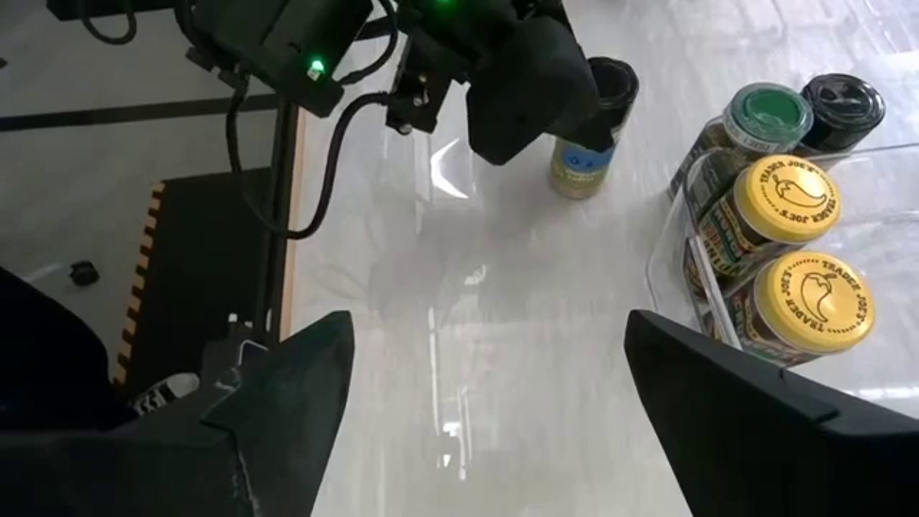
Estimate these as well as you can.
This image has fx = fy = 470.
**Question:** From the tips of the fingers, how far forward along the approach axis is the yellow-lidded spice jar at pixel <777, 210>?
[a] 13.7 cm
[b] 30.3 cm
[c] 20.3 cm
[d] 45.1 cm
**Answer:** [a] 13.7 cm

**Question:** how far forward along the approach axis is the green-lidded jar at pixel <764, 122> relative to the finger tips
[a] 80.8 cm
[b] 18.6 cm
[c] 38.7 cm
**Answer:** [b] 18.6 cm

**Question:** Does reaching the yellow-lidded spice jar at pixel <777, 210> mean moving the hand left or right?
[a] left
[b] right
**Answer:** [b] right

**Question:** how far left right up down to get on the black-lidded jar at pixel <843, 99>
[a] right: 21.8 cm and down: 4.7 cm
[b] right: 21.8 cm and up: 4.7 cm
[c] left: 21.8 cm and up: 4.7 cm
[d] left: 21.8 cm and down: 4.7 cm
**Answer:** [b] right: 21.8 cm and up: 4.7 cm

**Question:** The green-lidded jar at pixel <764, 122> on the left side of the tool?
[a] No
[b] Yes
**Answer:** [a] No

**Question:** how far is the hand from the yellow lid at pixel <814, 303> at the finger tips
[a] 19.1 cm
[b] 28.7 cm
[c] 12.7 cm
**Answer:** [a] 19.1 cm

